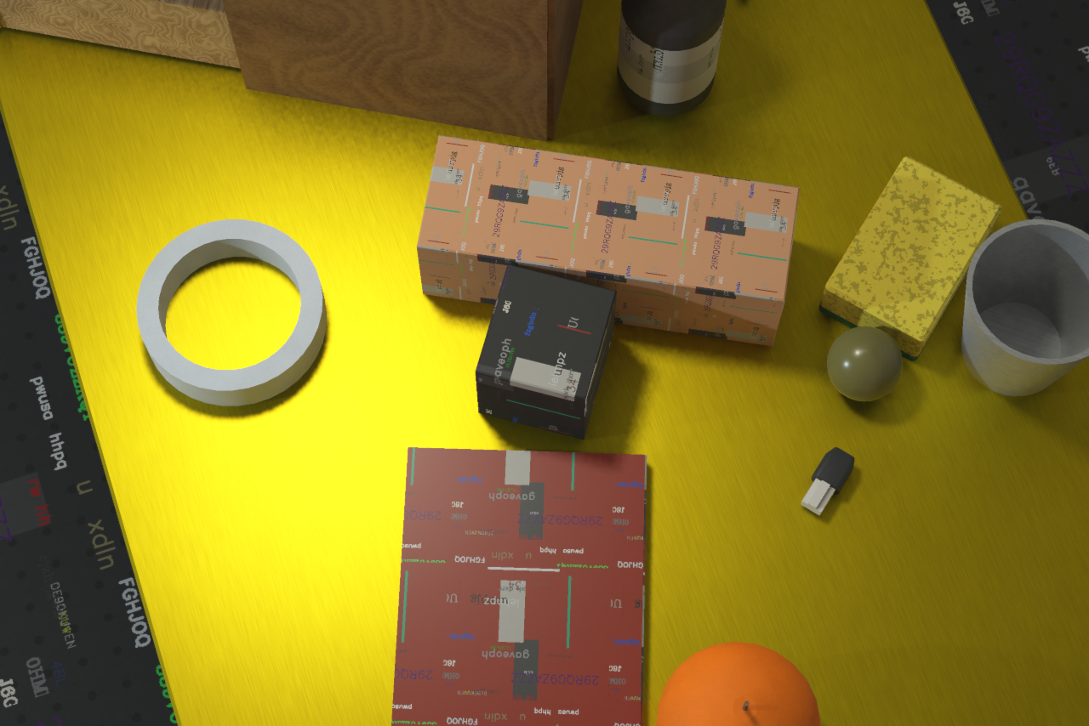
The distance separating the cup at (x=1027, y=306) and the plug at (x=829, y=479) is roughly 6.0 inches.
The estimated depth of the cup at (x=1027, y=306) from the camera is 45.9 inches.
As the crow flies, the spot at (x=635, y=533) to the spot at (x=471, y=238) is 6.9 inches.
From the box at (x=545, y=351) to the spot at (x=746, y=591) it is 6.4 inches.
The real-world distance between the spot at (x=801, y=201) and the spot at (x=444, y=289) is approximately 8.1 inches.
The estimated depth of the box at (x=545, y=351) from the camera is 43.0 inches.
